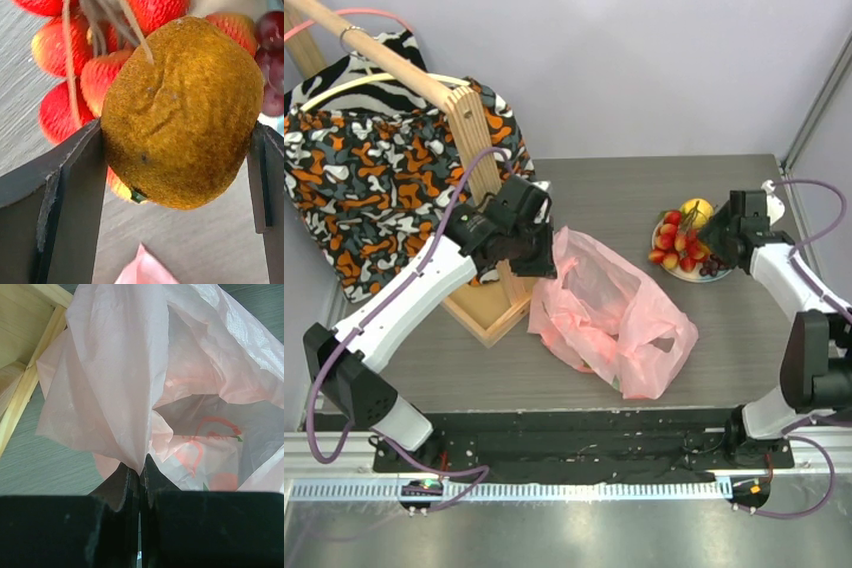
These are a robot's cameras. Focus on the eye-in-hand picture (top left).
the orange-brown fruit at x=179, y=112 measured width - 5.1 centimeters
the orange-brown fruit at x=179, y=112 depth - 12.4 centimeters
